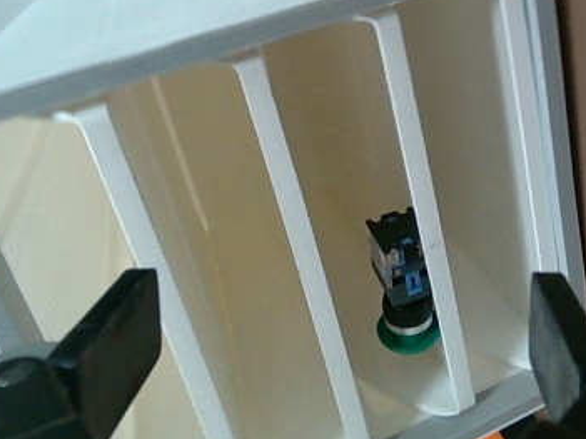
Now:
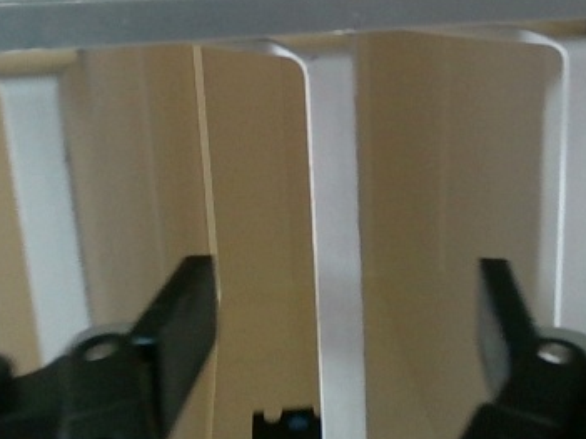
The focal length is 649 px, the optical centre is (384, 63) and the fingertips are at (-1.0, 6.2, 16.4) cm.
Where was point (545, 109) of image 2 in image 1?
[492, 17]
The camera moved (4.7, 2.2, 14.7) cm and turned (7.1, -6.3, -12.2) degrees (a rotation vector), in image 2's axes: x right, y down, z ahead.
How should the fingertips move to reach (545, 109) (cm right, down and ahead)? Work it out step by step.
Match in image 1: (492, 17)
Lens distortion: small
Corrected for the turn = (492, 17) rotated by (-7.1, 6.3, 12.2) degrees = (566, 129)
Parallax in x = 566 - 545 = 21 px
Pixels from centre = 566 - 384 = 182 px
Depth = (focal length * move right - pixels from centre * move ahead) / parallax = (649 * 4.7 - 182 * 14.7) / 21 = (3050.3 - 2675.4) / 21 = 374.9 / 21 = 17.9 cm
Right of the camera = (x - centre x) * depth / focal length = (545 - 384) * 17.9 / 649 = 4.4 cm
Down from the camera = (y - centre y) * depth / focal length = (109 - 63) * 17.9 / 649 = 1.3 cm
Offset = (right, down, depth) - fingertips = (4.4, 1.3, 17.9) - (-1.0, 6.2, 16.4) = (5.4, -4.9, 1.5) cm
Between the fingers? no
